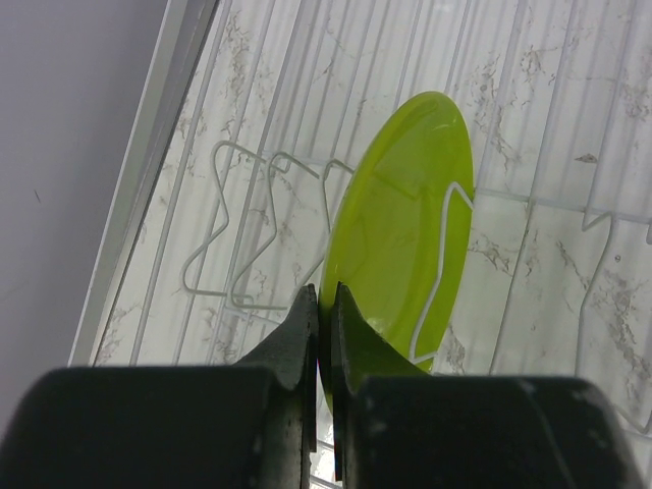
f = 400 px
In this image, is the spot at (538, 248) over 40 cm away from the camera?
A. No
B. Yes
A
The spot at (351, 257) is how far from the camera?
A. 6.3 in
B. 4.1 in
A
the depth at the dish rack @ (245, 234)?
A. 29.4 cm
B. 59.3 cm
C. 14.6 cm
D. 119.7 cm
A
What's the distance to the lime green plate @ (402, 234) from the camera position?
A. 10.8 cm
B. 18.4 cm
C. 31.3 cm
B
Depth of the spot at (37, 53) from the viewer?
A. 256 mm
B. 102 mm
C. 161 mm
A
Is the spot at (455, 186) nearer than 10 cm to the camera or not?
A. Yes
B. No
B
